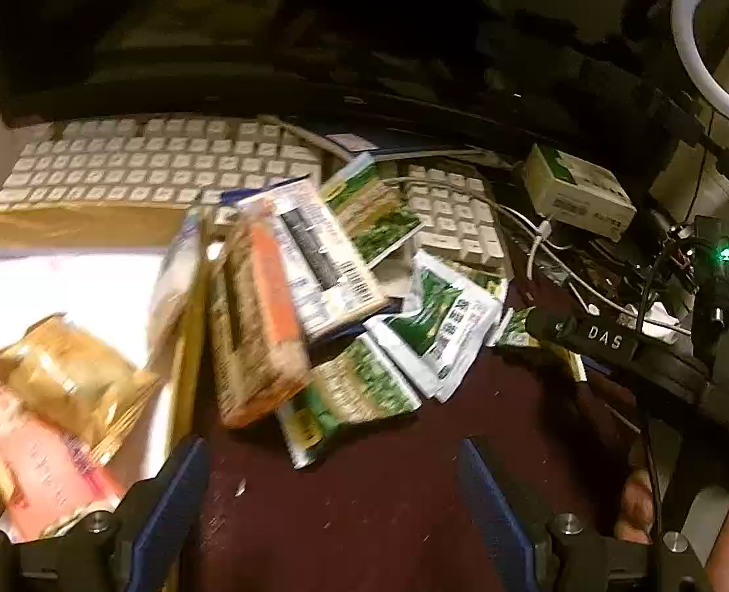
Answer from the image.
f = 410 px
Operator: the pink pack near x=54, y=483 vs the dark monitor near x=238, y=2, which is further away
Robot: the dark monitor
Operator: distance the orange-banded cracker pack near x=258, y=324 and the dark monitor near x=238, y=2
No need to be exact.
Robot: 25 centimetres
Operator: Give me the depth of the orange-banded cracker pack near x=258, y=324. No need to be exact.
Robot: 17 centimetres
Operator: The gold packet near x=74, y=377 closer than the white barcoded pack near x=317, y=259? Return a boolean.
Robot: true
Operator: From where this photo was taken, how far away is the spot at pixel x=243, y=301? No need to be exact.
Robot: 19 centimetres
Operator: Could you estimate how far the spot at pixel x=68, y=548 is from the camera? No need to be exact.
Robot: 5 centimetres
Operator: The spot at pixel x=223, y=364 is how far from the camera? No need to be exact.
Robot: 19 centimetres
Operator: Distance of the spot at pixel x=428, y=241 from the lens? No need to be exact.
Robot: 29 centimetres
